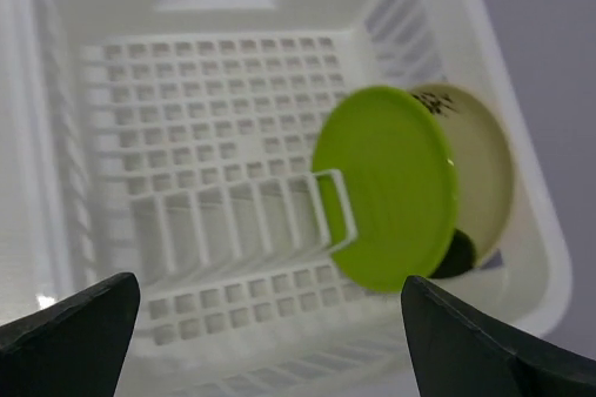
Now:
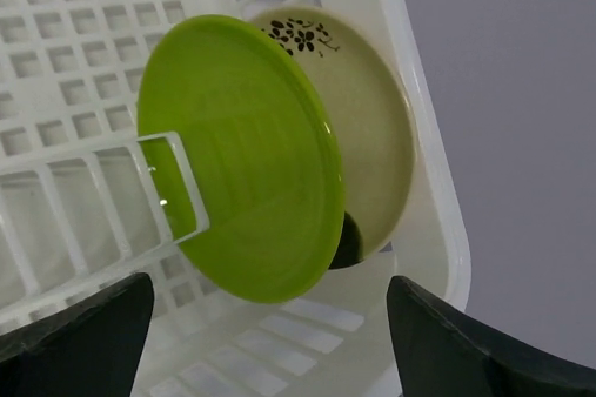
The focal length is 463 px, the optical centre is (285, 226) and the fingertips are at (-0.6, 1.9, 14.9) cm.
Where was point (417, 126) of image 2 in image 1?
[519, 162]
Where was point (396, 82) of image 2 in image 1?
[503, 132]
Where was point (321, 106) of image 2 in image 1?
[448, 146]
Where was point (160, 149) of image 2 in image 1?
[325, 184]
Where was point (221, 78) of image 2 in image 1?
[375, 128]
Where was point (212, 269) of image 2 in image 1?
[358, 269]
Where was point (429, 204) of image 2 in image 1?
[532, 222]
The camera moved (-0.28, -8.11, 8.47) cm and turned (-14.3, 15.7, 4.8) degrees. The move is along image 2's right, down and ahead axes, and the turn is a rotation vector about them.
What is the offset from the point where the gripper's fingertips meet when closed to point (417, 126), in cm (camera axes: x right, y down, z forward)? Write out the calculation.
In image 1: (519, 162)
Lens distortion: small
Without the rotation = (519, 162) rotated by (14.3, -15.7, -4.8) degrees = (375, 35)
Parallax in y = 35 - 126 = -91 px
Pixels from centre = 35 - 226 = -191 px
Depth = (focal length * move down - pixels from centre * move ahead) / parallax = (463 * (-8.11) - (-191) * 8.47) / (-91) = (-3754.93 - (-1617.77)) / (-91) = -2137.16 / (-91) = 23.5 cm
Right of the camera = (x - centre x) * depth / focal length = (417 - 285) * 23.5 / 463 = 6.7 cm
Down from the camera = (y - centre y) * depth / focal length = (126 - 226) * 23.5 / 463 = -5.1 cm
Offset = (right, down, depth) - fingertips = (6.7, -5.1, 23.5) - (-0.6, 1.9, 14.9) = (7.3, -7.0, 8.6) cm
Between the fingers? no
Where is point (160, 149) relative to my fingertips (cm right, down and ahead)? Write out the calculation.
In image 1: (325, 184)
Lens distortion: small
Without the rotation = (325, 184) rotated by (14.3, -15.7, -4.8) degrees = (186, 62)
Parallax in y = 62 - 149 = -87 px
Pixels from centre = 62 - 226 = -164 px
Depth = (focal length * move down - pixels from centre * move ahead) / parallax = (463 * (-8.11) - (-164) * 8.47) / (-87) = (-3754.93 - (-1389.08)) / (-87) = -2365.85 / (-87) = 27.2 cm
Right of the camera = (x - centre x) * depth / focal length = (160 - 285) * 27.2 / 463 = -7.3 cm
Down from the camera = (y - centre y) * depth / focal length = (149 - 226) * 27.2 / 463 = -4.5 cm
Offset = (right, down, depth) - fingertips = (-7.3, -4.5, 27.2) - (-0.6, 1.9, 14.9) = (-6.7, -6.4, 12.3) cm
Between the fingers? no
